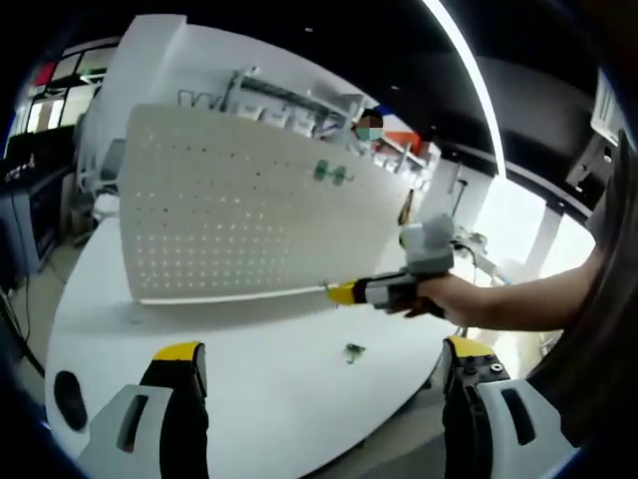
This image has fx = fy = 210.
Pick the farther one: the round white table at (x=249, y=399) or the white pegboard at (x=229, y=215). the white pegboard
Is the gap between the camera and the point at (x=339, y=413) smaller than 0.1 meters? no
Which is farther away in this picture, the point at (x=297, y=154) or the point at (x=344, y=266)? the point at (x=344, y=266)
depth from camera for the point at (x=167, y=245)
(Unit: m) about 0.31 meters
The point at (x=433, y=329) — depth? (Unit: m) about 0.56 meters
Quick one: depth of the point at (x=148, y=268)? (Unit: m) about 0.29 meters
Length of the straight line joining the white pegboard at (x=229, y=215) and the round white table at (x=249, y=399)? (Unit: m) about 0.32 meters
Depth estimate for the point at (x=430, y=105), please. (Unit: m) about 2.70 meters
